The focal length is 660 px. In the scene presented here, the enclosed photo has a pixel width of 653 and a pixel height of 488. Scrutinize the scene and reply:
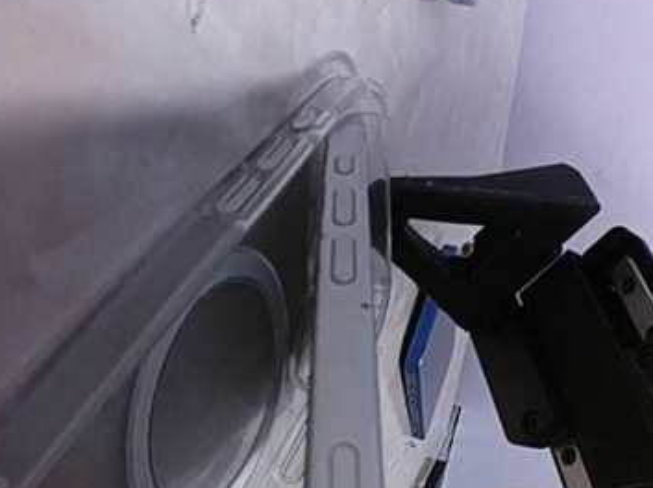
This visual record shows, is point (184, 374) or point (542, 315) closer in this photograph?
point (184, 374)

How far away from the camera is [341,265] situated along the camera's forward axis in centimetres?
11.0

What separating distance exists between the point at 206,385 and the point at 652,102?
2.103ft

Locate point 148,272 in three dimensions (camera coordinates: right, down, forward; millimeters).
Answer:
(-26, 4, 93)

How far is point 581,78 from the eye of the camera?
2.100ft

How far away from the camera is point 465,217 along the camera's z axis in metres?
0.19

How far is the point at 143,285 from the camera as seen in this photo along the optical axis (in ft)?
0.30

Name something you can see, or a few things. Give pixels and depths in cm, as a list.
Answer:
- case (110, 455): 9.2 cm

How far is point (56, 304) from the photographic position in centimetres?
7.6

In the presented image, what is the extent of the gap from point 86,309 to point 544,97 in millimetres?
652

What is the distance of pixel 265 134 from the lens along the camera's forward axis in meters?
0.12

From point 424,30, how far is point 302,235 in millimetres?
113

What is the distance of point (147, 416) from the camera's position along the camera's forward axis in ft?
0.33

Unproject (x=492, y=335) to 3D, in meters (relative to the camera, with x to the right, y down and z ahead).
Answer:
(0.058, 0.032, 0.221)

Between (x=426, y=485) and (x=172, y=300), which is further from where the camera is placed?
(x=426, y=485)

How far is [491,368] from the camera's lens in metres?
0.22

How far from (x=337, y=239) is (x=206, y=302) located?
0.03m

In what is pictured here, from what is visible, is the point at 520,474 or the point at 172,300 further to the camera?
the point at 520,474
